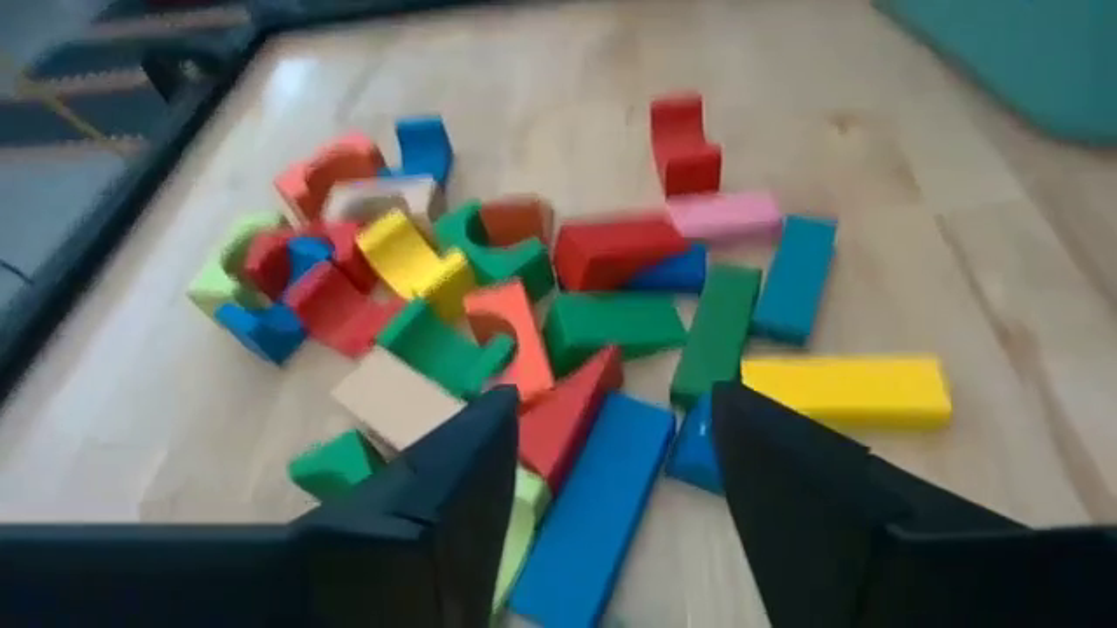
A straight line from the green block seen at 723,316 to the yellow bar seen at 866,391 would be 64mm long.
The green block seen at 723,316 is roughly 23mm across.
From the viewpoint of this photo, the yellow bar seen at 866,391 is 218mm away.
